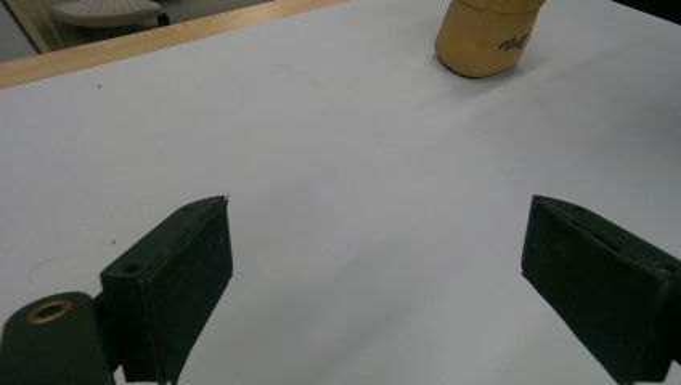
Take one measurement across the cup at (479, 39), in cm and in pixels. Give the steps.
Actual span ≈ 8.1 cm
Edge pixels: (436, 39), (529, 39)
Span in the image = 529 − 436 = 93 px
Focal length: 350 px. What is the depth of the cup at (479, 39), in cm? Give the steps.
Depth = focal length × actual span ÷ span in the image = 350 × 8.1 ÷ 93 = 30.5 cm
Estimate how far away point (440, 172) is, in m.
0.248
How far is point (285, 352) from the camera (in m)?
0.169
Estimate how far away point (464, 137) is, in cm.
27.4
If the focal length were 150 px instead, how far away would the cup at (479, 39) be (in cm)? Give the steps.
Depth = focal length × actual span ÷ span in the image = 150 × 8.1 ÷ 93 = 13.1 cm
